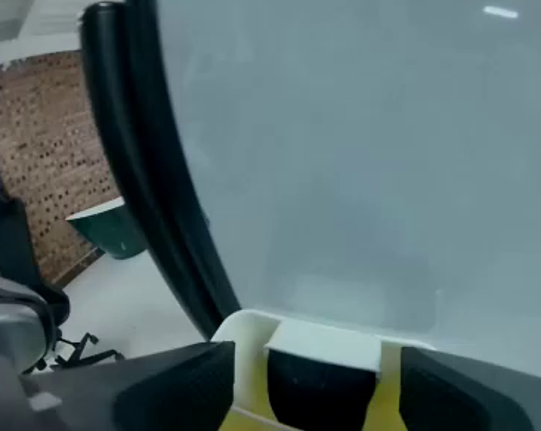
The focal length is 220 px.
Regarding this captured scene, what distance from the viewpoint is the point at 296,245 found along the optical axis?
0.089m

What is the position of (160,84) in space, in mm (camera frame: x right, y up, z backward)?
(-41, 48, -76)

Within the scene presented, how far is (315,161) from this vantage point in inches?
2.62

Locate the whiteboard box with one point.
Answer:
(271, 331)

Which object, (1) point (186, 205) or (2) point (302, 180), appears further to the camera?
(1) point (186, 205)

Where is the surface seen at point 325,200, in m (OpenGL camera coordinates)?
(0.018, 0.005, -0.072)

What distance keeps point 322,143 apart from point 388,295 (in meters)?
0.067

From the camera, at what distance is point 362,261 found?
0.078 metres

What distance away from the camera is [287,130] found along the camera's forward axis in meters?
0.065

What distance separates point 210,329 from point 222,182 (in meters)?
0.105

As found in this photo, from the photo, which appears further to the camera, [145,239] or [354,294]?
[145,239]

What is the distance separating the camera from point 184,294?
0.412ft

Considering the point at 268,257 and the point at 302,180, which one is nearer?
the point at 302,180

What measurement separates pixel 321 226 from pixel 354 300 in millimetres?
40

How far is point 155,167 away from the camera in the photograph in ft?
0.310

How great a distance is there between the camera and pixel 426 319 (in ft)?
0.255

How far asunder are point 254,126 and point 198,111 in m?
0.022

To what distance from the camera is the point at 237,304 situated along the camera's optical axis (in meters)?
0.126
